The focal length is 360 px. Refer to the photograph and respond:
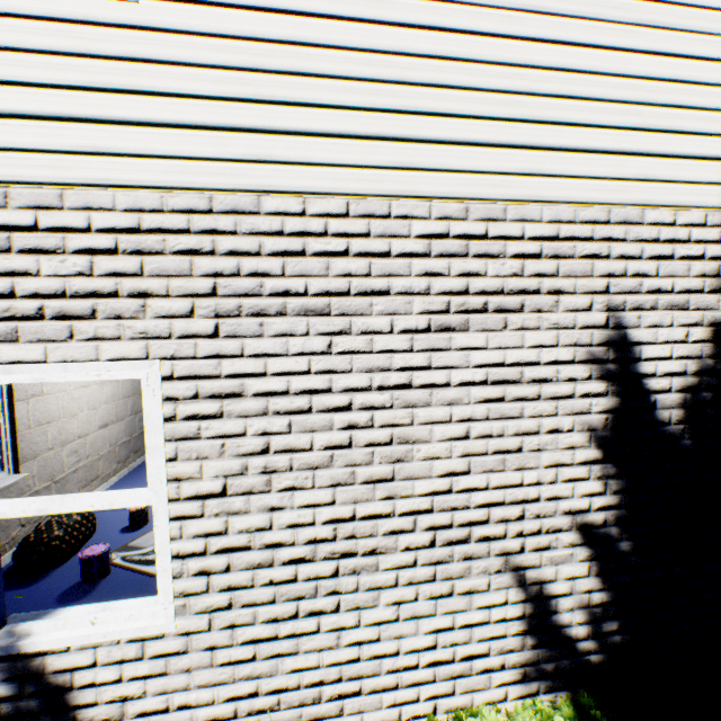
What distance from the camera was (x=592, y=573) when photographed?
256 centimetres

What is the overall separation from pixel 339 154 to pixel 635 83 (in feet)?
6.86

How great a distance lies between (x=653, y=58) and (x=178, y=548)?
438 cm

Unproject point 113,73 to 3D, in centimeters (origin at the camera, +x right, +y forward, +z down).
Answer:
(-132, 193, -154)

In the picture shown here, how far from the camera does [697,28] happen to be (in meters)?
2.47

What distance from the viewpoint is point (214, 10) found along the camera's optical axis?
1.99m

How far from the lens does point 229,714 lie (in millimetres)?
2211

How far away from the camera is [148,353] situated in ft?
6.66

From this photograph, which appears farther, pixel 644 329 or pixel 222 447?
pixel 644 329

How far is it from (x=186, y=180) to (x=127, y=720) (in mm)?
3147

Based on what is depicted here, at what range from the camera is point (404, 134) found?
219cm

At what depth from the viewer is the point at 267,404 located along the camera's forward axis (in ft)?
7.05

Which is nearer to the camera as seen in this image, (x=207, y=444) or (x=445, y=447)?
(x=207, y=444)

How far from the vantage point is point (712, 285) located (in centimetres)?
260

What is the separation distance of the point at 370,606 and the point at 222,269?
2282mm

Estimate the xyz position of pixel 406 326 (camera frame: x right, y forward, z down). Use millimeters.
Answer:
(286, 2256, -215)

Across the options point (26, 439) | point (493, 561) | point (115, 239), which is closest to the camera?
point (115, 239)

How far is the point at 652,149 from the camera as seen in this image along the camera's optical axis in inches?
97.0

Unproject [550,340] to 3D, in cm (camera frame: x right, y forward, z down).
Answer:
(127, 242, -13)

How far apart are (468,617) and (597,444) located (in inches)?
58.3

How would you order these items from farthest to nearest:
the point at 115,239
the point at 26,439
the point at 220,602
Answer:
1. the point at 26,439
2. the point at 220,602
3. the point at 115,239

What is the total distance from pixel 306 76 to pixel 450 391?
2.06m

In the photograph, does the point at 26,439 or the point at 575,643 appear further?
the point at 26,439
